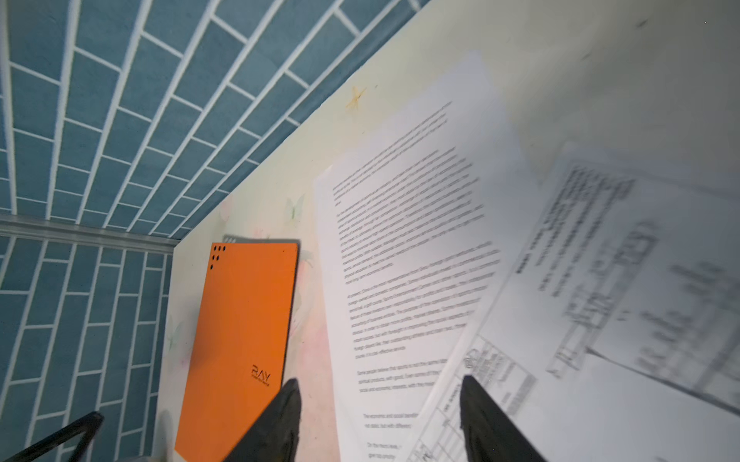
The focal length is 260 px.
The picture puts the surface at <510, 430> at a depth of 3 inches.
The distance from the camera to the surface at <96, 152> is 16 inches.
Taking depth into account, the surface at <633, 219> and the surface at <293, 108> are 15 inches apart.
